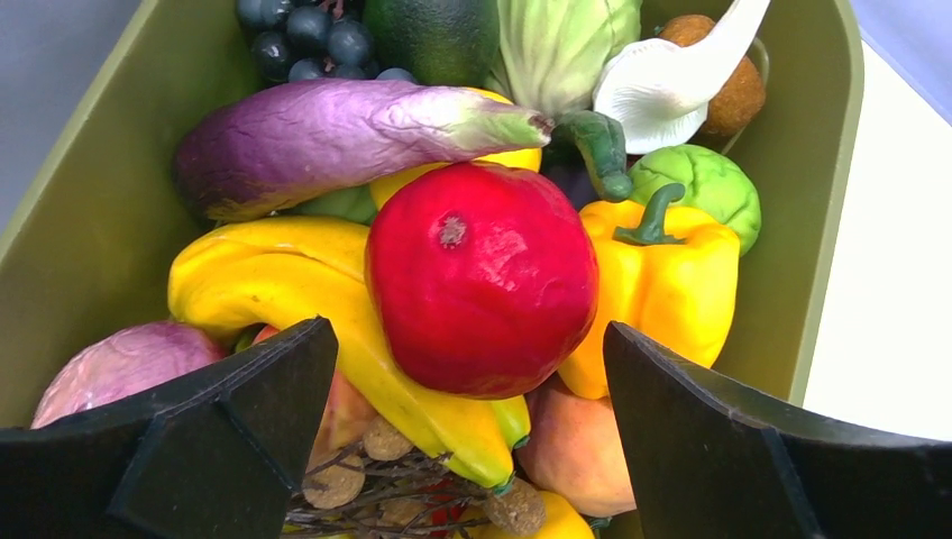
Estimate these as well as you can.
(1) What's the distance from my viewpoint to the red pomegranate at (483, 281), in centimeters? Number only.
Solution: 12
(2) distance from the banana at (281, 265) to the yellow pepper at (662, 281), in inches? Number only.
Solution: 5
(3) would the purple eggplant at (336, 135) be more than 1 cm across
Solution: yes
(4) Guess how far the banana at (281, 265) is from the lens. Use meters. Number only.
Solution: 0.19
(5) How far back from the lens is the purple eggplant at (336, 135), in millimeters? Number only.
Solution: 145
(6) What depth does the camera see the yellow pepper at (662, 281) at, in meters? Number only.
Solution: 0.16
